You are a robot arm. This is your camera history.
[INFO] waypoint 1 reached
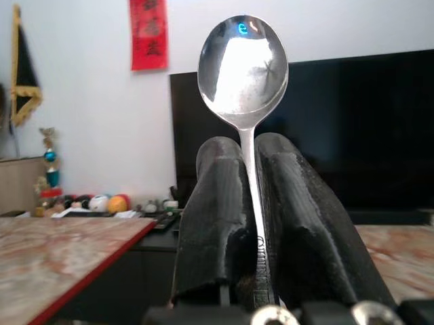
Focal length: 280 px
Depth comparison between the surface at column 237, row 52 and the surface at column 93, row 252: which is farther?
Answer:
The surface at column 93, row 252
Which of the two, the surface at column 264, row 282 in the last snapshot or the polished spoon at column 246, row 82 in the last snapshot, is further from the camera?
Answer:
The polished spoon at column 246, row 82 in the last snapshot
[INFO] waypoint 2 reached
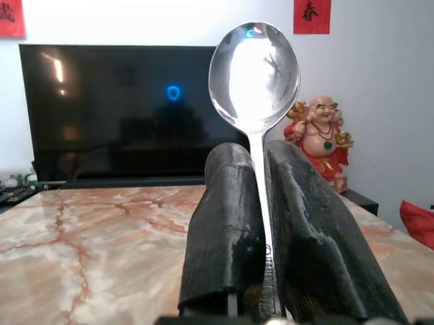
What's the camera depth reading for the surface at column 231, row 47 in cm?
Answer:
12.1 cm
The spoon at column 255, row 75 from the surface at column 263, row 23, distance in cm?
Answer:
2.5 cm
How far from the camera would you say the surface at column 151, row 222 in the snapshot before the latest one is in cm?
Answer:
84.9 cm
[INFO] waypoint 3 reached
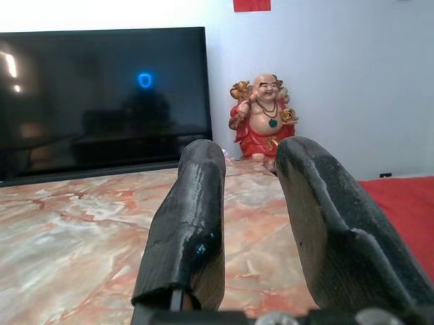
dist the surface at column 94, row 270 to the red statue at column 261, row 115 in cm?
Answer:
103.0 cm
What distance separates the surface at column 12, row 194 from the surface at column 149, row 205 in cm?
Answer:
44.4 cm
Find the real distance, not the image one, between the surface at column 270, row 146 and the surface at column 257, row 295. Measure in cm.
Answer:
103.2 cm
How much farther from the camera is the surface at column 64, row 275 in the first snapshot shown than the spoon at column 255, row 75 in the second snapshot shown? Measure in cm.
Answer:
39.9 cm
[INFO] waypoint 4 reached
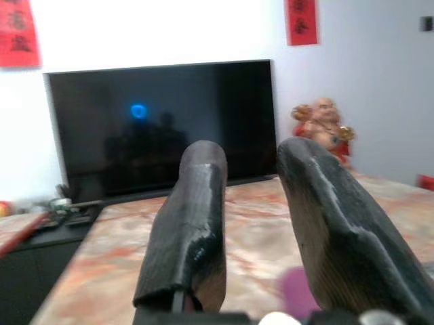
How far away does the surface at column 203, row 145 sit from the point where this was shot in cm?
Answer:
9.5 cm
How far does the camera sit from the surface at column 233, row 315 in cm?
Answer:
5.3 cm
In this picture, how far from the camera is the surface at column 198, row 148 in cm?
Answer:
9.3 cm
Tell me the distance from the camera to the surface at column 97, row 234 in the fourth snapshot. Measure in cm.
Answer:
66.5 cm
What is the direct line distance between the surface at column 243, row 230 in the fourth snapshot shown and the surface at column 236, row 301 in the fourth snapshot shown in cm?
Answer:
22.6 cm
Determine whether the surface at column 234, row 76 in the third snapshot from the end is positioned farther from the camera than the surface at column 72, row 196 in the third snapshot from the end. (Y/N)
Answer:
N
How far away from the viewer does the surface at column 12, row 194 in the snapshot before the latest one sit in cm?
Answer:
75.1 cm
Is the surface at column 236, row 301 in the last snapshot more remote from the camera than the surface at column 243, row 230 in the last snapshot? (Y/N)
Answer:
N
